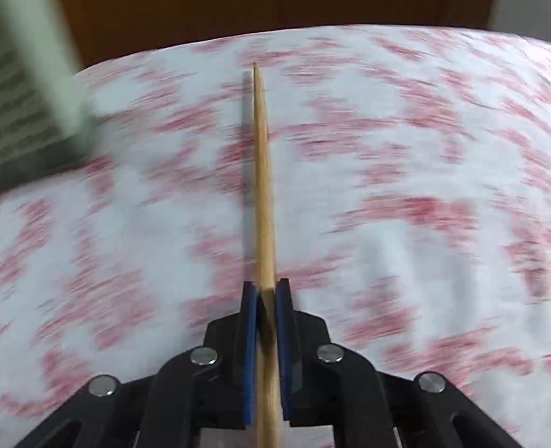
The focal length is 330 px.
Operator: Which would the camera see as farther away: point (360,300) or point (493,207)? Reply in plain English.
Robot: Point (493,207) is further.
Operator: Which would the camera see as farther away: point (450,20) or point (438,117)? Reply in plain English.
Robot: Point (450,20) is further.
Operator: Which would the camera see as farther away: point (160,35) or point (485,221)? Reply in plain English.
Robot: Point (160,35) is further.
Operator: Find the real distance, not the image one, between point (450,20) and point (493,207). Reply in plain English.
Robot: It's about 1644 millimetres.
